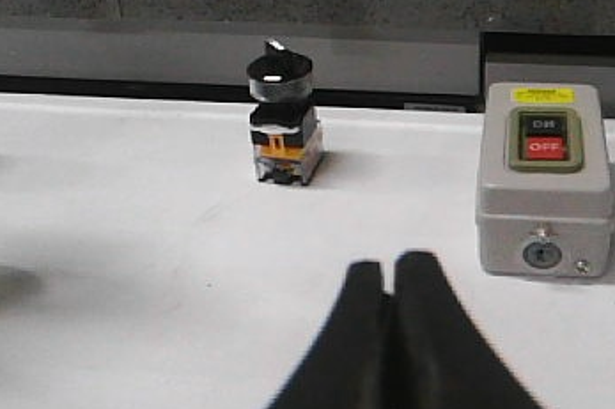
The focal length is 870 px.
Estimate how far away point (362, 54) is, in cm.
53.9
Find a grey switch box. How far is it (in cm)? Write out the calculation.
Location: (544, 195)
Edges: (477, 180), (610, 180)
Size in pixels = 610 − 477 = 133 px
Actual size ≈ 5.6 cm
Depth = focal length × actual size / size in pixels = 870 × 5.6 / 133 = 36.6 cm
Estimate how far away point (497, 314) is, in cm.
37.4
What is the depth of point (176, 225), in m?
0.44
